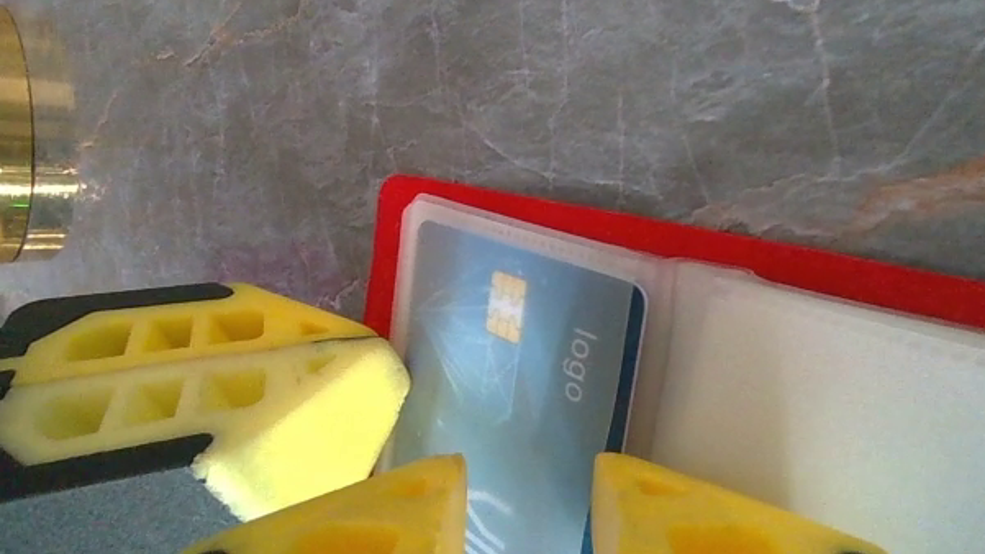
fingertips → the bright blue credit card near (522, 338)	1 inch
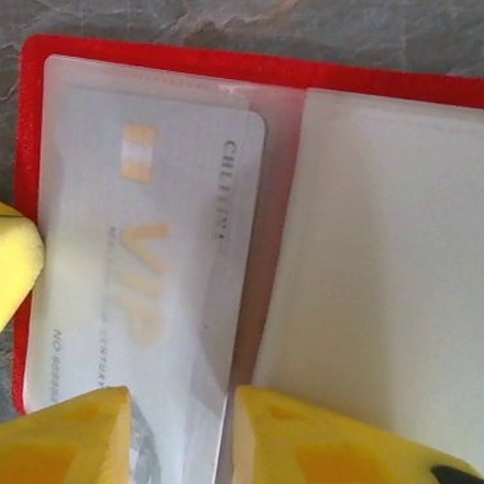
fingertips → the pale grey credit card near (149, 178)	2 inches
